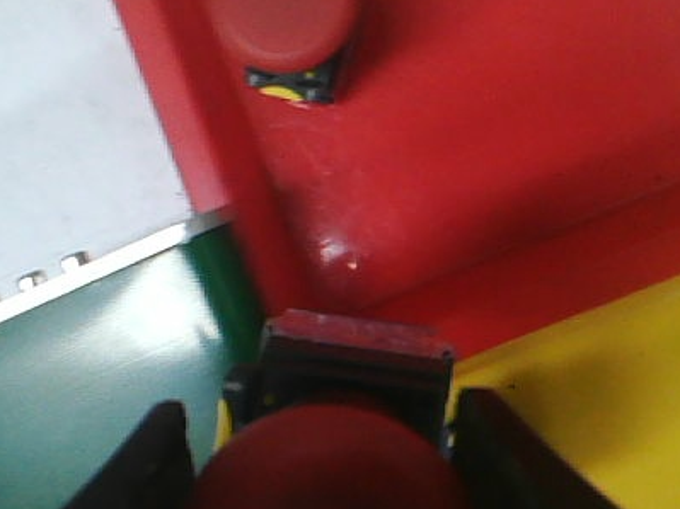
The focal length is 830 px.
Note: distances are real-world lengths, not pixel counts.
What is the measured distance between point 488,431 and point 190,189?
16.9cm

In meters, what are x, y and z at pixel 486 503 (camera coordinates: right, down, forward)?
(0.017, 0.029, 0.099)

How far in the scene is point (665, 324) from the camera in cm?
27.8

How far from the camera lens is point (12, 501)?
216 millimetres

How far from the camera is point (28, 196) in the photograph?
0.928ft

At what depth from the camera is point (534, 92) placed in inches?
10.77

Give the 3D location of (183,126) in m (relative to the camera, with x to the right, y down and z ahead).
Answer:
(-0.048, -0.039, 0.252)

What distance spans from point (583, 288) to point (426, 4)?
10.4 centimetres

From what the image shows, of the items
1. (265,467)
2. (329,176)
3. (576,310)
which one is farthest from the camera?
(329,176)

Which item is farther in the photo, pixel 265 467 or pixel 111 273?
pixel 111 273

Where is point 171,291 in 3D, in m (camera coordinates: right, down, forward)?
(-0.043, 0.010, 0.213)

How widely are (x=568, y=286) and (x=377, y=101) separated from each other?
0.09 metres

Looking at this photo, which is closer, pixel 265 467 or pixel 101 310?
pixel 265 467

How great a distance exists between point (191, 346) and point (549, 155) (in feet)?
0.44

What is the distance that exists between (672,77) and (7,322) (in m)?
0.22

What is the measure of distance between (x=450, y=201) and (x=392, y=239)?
0.074 ft

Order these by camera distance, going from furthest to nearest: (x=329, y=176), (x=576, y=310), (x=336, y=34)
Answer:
1. (x=329, y=176)
2. (x=576, y=310)
3. (x=336, y=34)

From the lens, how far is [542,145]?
0.27m

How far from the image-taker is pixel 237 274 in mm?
226

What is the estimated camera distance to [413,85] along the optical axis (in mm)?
272

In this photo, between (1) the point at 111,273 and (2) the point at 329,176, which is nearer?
(1) the point at 111,273

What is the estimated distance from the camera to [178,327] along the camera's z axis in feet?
0.70

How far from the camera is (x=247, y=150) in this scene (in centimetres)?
26.9
